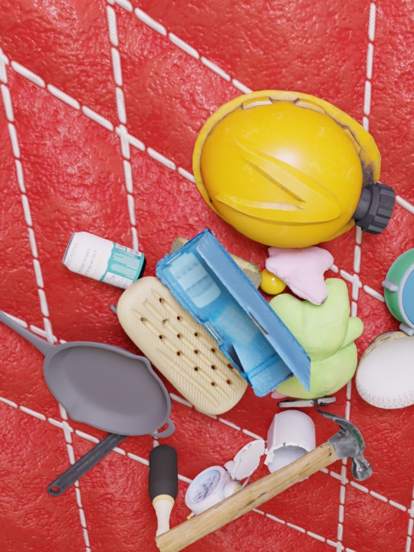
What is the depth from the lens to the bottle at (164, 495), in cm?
106.1
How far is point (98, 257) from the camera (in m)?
0.908
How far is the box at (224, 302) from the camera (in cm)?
89.2
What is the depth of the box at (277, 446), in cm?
107.9
